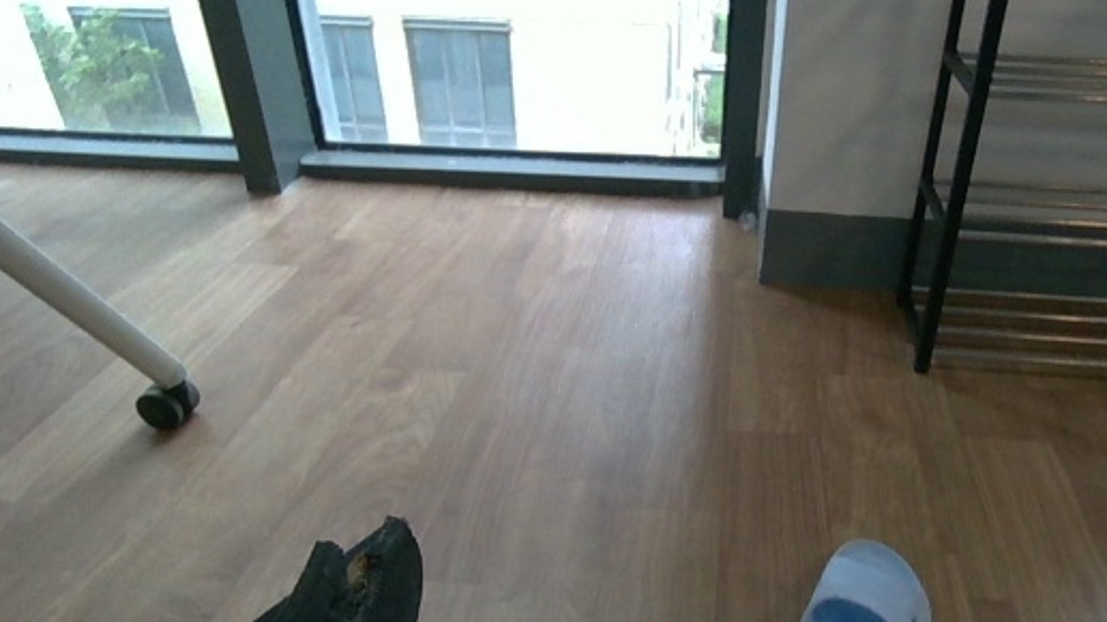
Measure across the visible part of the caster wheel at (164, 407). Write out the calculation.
True size ≈ 6.2 cm
Edge pixels: (149, 423), (190, 382)
Size in the image = sqrt((190 - 149)^2 + (423 - 382)^2) = 58 px
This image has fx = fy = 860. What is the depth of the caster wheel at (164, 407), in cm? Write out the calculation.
Depth = focal length * true size / size in the image = 860 * 6.2 / 58 = 91.9 cm
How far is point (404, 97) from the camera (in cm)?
178.0
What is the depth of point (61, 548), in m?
0.794
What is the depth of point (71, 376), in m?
1.047
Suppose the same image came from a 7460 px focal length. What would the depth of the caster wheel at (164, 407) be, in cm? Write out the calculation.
Depth = focal length * true size / size in the image = 7460 * 6.2 / 58 = 797.4 cm
